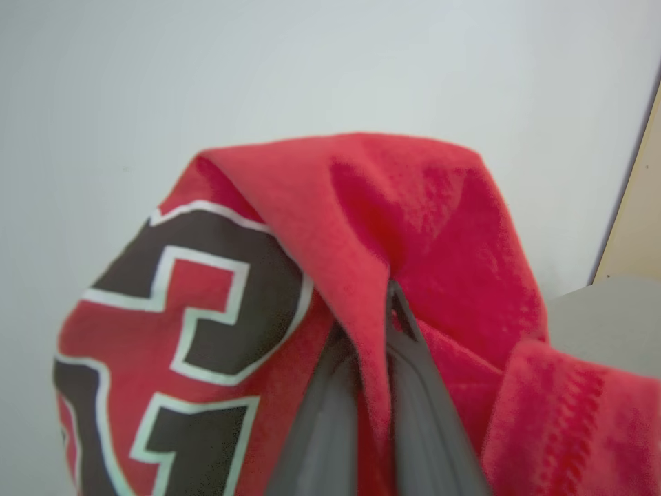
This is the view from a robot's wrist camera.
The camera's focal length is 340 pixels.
How far from the camera would you say the surface at (571, 226) is?
[A] 60.3 cm
[B] 223.0 cm
[C] 115.9 cm
[D] 428.9 cm

[C]

Work out how far the surface at (245, 127) is from the camera's viewpoint.
[A] 53.4 cm
[B] 34.1 cm
[C] 13.9 cm
[D] 21.8 cm

[A]

Identify whichever of the surface at (235, 104) and the surface at (622, 94) lies farther from the camera.
[A] the surface at (622, 94)
[B] the surface at (235, 104)

[A]

Compute the depth difference, the surface at (583, 244) minus the surface at (9, 355).
[A] 146.2 cm
[B] 79.9 cm
[C] 267.8 cm
[D] 43.6 cm

[B]

distance camera the surface at (51, 434)
[A] 73.6 cm
[B] 51.3 cm

[B]

What distance is there between the surface at (9, 355) and the surface at (235, 104)?
[A] 67.0 cm
[B] 141.5 cm
[C] 97.4 cm
[D] 46.1 cm

[D]

